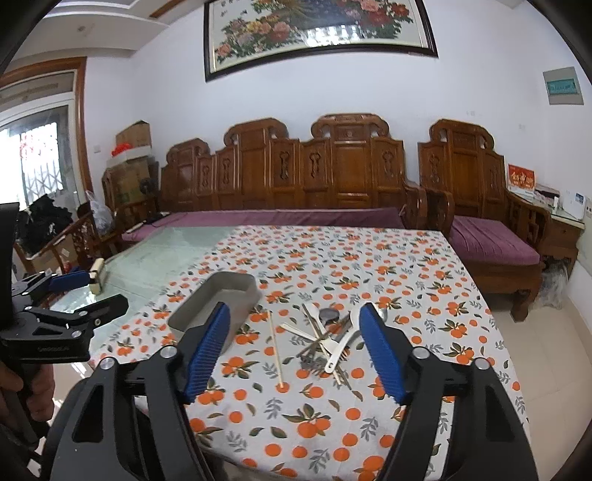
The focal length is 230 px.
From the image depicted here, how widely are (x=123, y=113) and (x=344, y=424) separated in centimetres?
304.5

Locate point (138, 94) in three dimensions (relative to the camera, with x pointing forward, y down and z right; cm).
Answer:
(164.3, -173.5, -173.9)

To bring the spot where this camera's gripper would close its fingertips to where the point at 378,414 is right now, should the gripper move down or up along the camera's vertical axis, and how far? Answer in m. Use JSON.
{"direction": "down", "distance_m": 0.194}

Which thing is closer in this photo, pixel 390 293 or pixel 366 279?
pixel 390 293

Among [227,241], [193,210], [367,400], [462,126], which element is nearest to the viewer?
[367,400]

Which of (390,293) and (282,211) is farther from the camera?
(282,211)

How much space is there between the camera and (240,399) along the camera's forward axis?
288mm

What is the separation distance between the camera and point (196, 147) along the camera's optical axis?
1707mm

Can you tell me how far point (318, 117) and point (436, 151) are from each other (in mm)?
833

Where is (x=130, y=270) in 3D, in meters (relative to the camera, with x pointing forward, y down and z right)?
(0.710, 0.080, -0.634)

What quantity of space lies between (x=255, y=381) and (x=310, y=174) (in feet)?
4.517

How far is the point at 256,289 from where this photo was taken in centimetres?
50.2

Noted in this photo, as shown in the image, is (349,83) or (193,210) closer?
(349,83)

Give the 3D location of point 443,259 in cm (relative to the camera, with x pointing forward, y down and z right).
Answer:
(58.2, 3.0, 44.7)

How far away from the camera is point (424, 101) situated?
110.0 centimetres

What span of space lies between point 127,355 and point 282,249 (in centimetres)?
54.9

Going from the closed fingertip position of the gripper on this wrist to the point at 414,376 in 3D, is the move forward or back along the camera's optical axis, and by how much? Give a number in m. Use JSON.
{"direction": "back", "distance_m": 0.067}

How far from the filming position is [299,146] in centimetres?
146.3

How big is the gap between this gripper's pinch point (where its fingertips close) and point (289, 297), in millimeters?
395

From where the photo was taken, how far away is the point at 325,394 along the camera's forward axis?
28.8cm

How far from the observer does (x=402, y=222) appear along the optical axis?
116.2 centimetres

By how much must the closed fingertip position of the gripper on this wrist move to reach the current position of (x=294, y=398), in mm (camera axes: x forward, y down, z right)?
(158, 184, -1)

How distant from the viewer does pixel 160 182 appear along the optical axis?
194.9 cm

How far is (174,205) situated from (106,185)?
0.776 meters

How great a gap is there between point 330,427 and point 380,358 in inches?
9.84

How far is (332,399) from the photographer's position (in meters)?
0.280

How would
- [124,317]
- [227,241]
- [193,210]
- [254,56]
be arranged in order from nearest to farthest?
[124,317]
[227,241]
[254,56]
[193,210]
